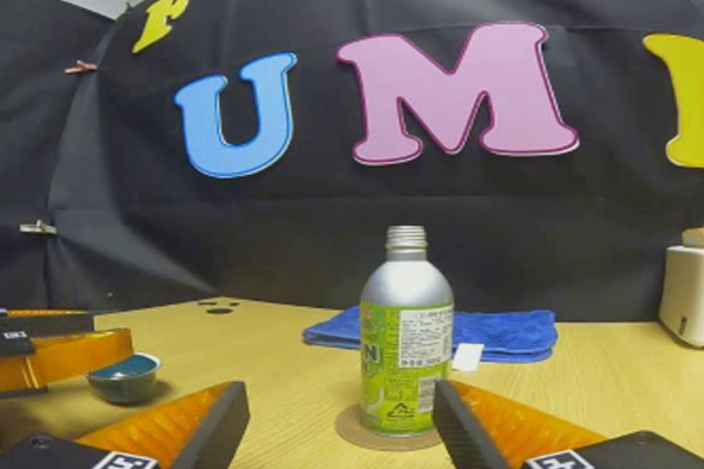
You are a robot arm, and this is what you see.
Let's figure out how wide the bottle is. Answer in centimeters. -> 6.3
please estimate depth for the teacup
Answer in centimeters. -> 27.0
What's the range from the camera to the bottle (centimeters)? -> 22.6
